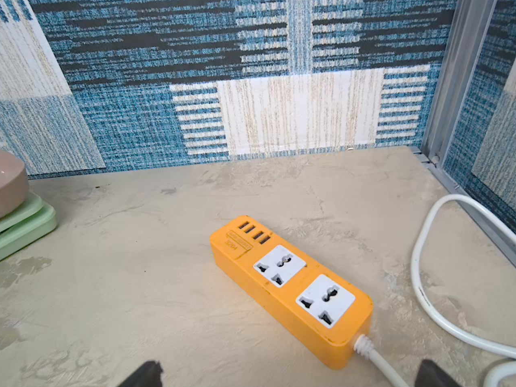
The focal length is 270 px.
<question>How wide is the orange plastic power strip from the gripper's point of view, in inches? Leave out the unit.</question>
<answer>2.2</answer>
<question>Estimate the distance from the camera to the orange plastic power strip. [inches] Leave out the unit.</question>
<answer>8.4</answer>
